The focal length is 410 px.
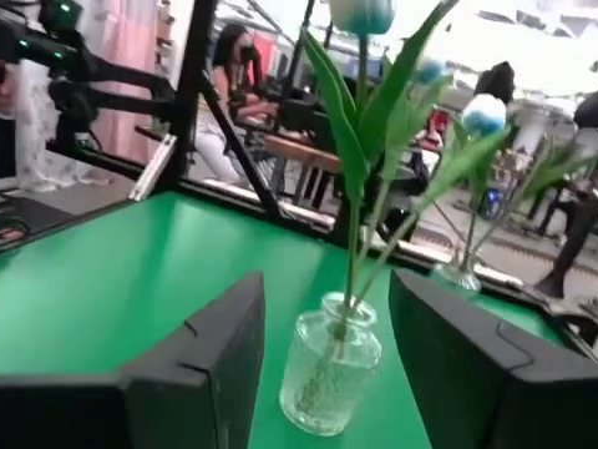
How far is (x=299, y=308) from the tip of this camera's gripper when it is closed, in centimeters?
39.4

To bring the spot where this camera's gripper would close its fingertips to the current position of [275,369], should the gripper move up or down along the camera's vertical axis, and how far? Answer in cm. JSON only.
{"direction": "down", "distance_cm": 11.7}

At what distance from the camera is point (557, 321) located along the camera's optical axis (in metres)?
0.672

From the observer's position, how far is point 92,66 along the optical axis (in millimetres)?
706

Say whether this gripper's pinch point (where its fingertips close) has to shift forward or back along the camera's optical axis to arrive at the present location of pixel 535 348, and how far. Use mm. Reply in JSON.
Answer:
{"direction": "back", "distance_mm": 43}

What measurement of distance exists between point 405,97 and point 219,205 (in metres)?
0.599

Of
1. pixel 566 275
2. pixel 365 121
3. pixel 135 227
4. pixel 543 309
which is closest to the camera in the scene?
pixel 365 121

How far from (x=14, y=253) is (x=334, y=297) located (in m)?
0.354

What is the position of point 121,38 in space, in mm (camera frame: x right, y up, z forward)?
(-1331, 1397, 2951)

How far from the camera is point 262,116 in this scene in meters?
2.219

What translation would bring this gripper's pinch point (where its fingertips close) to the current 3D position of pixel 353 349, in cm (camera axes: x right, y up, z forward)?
(3.3, -7.3, 18.7)

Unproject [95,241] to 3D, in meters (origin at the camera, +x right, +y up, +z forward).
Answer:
(-0.260, -0.021, 0.505)

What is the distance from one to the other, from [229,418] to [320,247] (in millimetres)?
653

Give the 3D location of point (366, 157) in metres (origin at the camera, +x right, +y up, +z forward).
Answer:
(0.037, 0.037, 0.225)

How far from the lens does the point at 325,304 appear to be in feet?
1.043

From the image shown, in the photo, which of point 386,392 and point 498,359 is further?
point 386,392

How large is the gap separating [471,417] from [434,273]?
1.518ft

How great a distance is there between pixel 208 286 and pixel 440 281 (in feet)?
0.924

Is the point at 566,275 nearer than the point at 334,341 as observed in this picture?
No

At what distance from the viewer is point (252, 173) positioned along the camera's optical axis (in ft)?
2.486

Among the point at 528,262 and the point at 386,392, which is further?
the point at 528,262

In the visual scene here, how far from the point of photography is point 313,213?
0.838 metres

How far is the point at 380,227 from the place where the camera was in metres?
0.814

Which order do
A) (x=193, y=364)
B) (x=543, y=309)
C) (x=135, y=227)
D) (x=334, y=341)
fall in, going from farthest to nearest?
1. (x=543, y=309)
2. (x=135, y=227)
3. (x=334, y=341)
4. (x=193, y=364)

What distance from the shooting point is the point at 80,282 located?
41.2 centimetres

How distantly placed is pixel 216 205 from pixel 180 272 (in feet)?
0.988

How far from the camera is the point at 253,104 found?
7.336 feet
